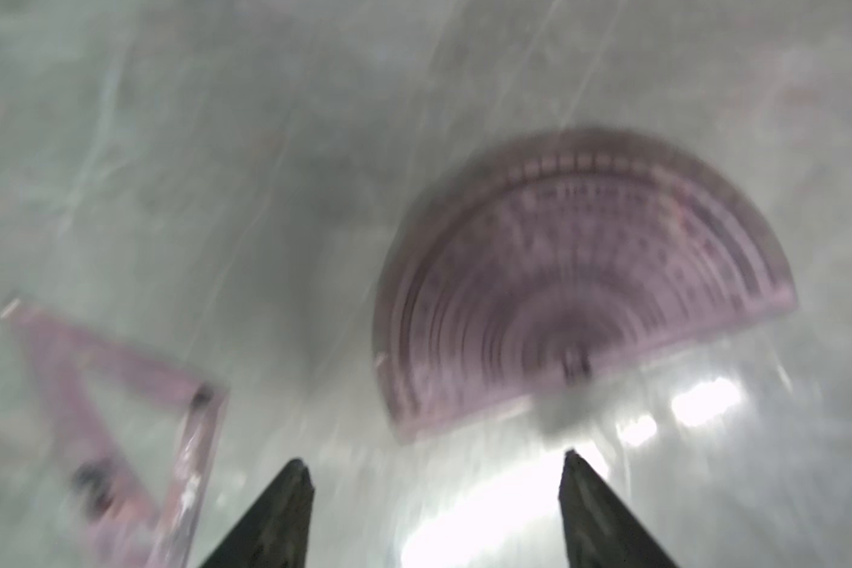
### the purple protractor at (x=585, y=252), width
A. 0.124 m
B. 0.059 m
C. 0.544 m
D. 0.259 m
B.

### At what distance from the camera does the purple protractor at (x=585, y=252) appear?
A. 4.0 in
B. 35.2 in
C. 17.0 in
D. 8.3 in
A.

